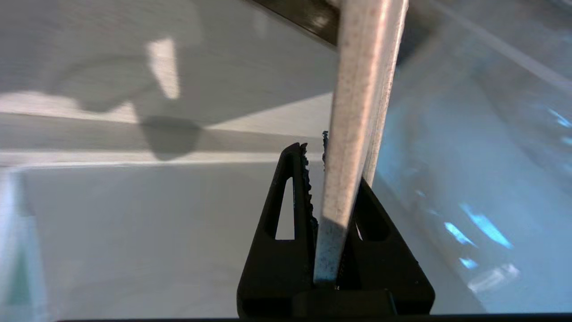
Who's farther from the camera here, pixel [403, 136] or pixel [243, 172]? pixel [403, 136]
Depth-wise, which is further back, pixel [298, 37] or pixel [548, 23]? pixel [548, 23]
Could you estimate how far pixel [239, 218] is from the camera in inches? about 13.0 inches
